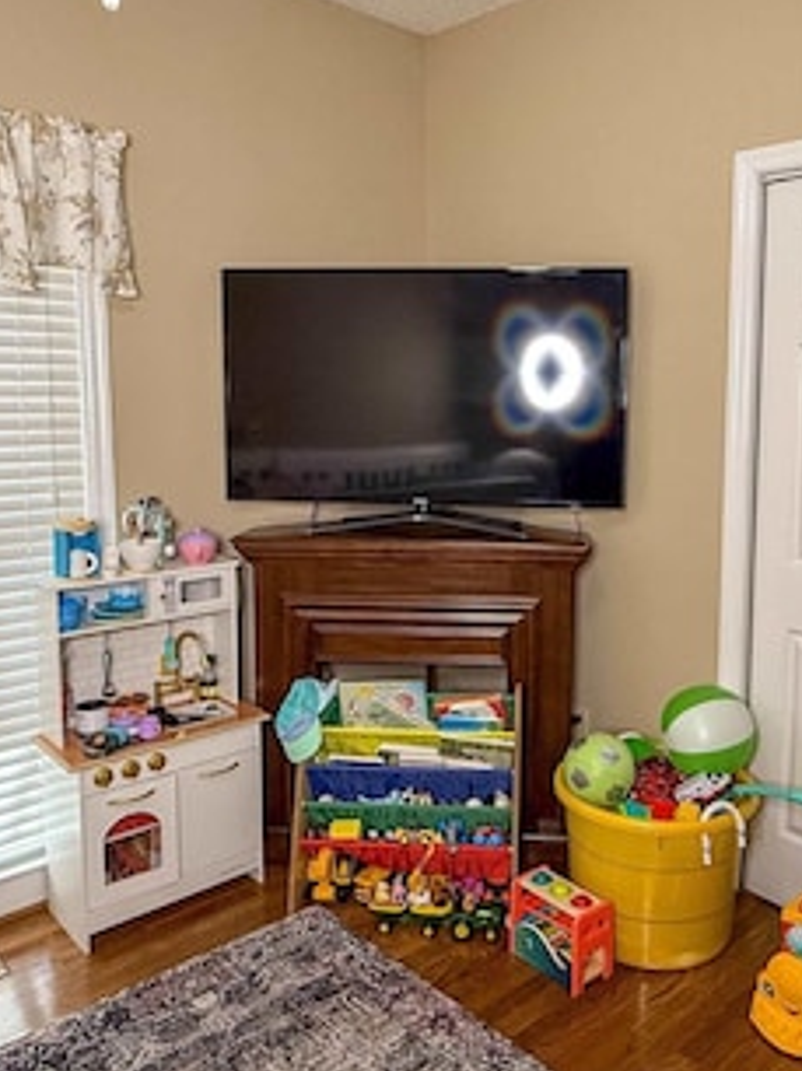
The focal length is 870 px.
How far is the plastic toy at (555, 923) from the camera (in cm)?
219.1
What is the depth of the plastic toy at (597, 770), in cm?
231.6
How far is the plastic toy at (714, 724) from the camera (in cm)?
231.1
